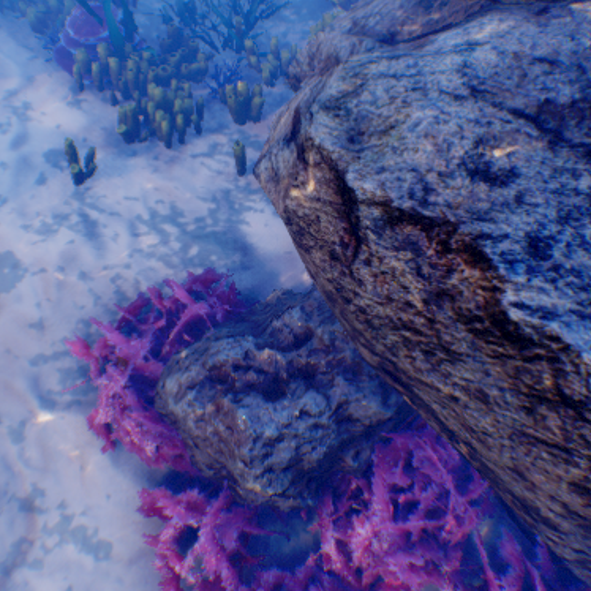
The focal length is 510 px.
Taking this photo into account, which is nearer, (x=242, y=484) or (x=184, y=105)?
(x=242, y=484)

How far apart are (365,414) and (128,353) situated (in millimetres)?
2593

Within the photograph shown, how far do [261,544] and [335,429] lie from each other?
160 centimetres

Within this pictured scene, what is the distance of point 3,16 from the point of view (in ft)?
27.0

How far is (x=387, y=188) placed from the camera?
2.90m

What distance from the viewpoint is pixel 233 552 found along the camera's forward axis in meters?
4.90

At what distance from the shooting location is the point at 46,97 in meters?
7.41

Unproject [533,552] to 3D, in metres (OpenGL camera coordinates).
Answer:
(2.13, -2.28, -4.98)

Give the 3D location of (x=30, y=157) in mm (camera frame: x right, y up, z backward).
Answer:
(-3760, 1971, -6801)

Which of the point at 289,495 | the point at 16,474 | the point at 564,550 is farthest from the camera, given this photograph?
the point at 16,474

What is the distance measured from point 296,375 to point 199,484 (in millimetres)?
1570

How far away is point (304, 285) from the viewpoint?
6102mm

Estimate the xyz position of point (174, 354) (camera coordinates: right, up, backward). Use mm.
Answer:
(-1208, -561, -5036)

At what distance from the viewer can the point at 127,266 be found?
6.17 m

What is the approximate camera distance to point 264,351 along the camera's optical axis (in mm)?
4487

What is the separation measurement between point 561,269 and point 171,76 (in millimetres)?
6870

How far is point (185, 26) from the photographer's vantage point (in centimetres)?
860

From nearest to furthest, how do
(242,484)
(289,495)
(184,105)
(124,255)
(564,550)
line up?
(564,550) → (242,484) → (289,495) → (124,255) → (184,105)

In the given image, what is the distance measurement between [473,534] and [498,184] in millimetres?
3126

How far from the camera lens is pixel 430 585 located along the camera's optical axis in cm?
491

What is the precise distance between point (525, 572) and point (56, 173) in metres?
7.03

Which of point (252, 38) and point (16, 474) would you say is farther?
point (252, 38)

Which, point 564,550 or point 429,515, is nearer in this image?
point 564,550
